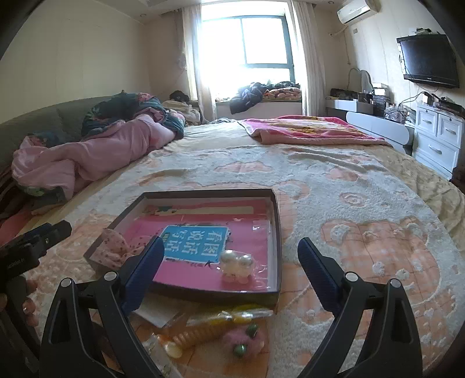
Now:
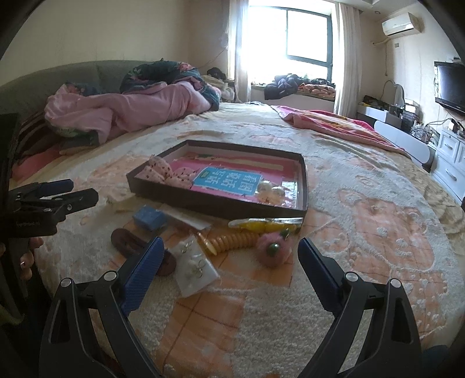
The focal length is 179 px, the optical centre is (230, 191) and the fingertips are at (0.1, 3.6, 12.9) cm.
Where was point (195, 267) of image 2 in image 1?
[161, 373]
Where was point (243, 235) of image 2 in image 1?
[207, 330]
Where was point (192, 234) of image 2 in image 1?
[154, 334]
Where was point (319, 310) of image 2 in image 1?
out of view
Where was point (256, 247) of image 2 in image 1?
[222, 345]
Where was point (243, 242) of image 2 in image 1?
[209, 336]
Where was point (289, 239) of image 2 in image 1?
[259, 334]
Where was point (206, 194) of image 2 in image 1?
[163, 284]
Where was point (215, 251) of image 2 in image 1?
[179, 351]
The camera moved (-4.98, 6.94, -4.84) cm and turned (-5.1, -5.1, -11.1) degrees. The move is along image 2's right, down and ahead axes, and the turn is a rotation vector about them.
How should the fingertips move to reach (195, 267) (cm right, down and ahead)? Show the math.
Match in image 1: (161, 373)
Lens distortion: too large to triangulate
Depth by eye: about 15.6 cm
Right of the camera: about -3.4 cm
Down from the camera: about 7.3 cm
From the fingertips = (right, down, depth) - fingertips = (-3.4, 7.3, 15.6) - (0.1, 3.6, 12.9) = (-3.5, 3.7, 2.7) cm
Between the fingers? no
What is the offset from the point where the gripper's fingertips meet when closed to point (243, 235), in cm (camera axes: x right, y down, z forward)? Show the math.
Match in image 1: (207, 330)
Lens distortion: too large to triangulate
Depth by eye: about 19.8 cm
Right of the camera = (x - centre x) * depth / focal length = (243 - 230) * 19.8 / 179 = 1.4 cm
Down from the camera = (y - centre y) * depth / focal length = (235 - 191) * 19.8 / 179 = 4.9 cm
From the fingertips = (right, down, depth) - fingertips = (1.4, 4.9, 19.8) - (0.1, 3.6, 12.9) = (1.3, 1.3, 6.9) cm
Between the fingers? no
